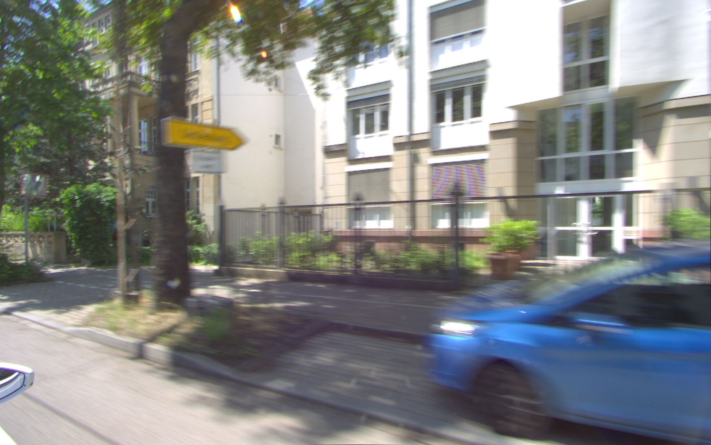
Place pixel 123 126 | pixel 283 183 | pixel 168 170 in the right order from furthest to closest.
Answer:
pixel 283 183, pixel 123 126, pixel 168 170

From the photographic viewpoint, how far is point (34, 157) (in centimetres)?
1398

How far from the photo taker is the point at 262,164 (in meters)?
23.5

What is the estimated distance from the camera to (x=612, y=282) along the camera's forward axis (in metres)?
2.59

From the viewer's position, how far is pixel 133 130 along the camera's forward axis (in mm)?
6652

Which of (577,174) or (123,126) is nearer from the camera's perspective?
(123,126)

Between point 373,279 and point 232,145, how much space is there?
450 cm

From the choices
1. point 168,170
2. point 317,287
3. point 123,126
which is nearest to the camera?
point 168,170

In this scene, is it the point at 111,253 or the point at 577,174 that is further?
the point at 111,253

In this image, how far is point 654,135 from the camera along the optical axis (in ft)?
36.3

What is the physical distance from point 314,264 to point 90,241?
34.4ft

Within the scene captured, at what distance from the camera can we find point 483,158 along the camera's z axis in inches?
520

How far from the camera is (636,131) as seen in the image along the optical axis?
13637mm

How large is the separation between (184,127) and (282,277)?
5.66 meters

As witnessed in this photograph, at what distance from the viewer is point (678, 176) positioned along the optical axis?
10.6 metres

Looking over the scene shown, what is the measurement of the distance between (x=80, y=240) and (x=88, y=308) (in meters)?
9.58

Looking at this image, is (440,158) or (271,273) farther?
(440,158)

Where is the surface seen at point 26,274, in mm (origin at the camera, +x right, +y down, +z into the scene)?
(-9922, 1317, 10953)

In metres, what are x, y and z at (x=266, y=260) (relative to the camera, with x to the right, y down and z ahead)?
(-2.76, 0.91, 11.21)

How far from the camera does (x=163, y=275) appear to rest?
5.99m

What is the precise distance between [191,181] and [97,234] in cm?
700

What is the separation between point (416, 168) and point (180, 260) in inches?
408

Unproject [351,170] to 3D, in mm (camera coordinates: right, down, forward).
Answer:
(-201, -2487, 15913)
